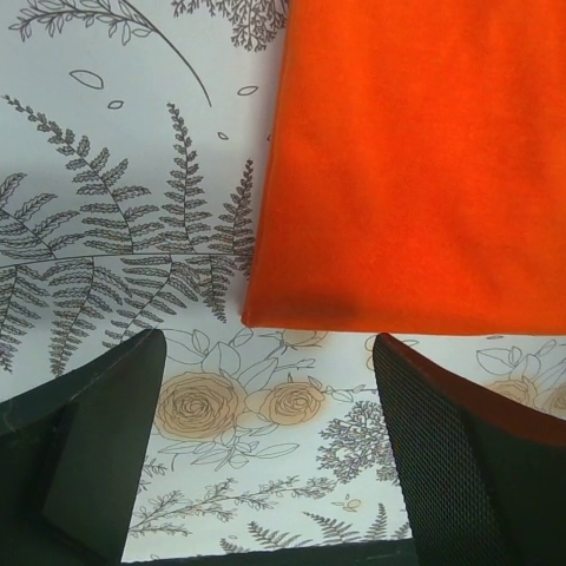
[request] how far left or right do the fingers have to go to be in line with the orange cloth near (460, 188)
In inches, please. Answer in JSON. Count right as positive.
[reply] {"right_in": 2.4}
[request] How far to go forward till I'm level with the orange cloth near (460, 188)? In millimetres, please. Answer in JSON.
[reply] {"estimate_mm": 35}
